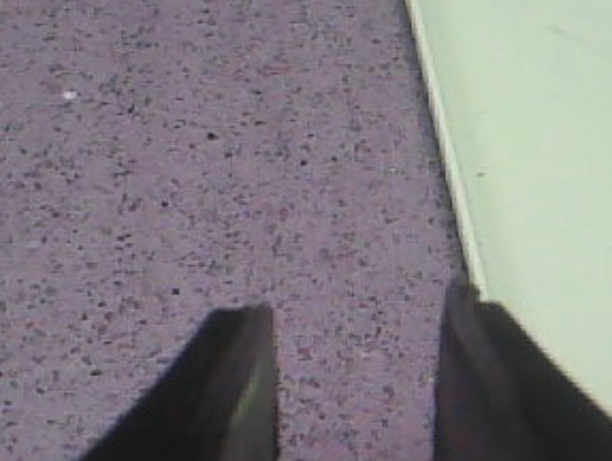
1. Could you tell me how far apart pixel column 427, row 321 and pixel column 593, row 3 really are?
around 15.9 cm
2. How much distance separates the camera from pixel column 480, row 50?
around 37.6 cm
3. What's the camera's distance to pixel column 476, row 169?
around 34.7 cm
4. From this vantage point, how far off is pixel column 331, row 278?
around 32.1 cm
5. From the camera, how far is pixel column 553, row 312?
around 32.2 cm
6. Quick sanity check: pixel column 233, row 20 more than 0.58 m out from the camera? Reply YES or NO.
NO
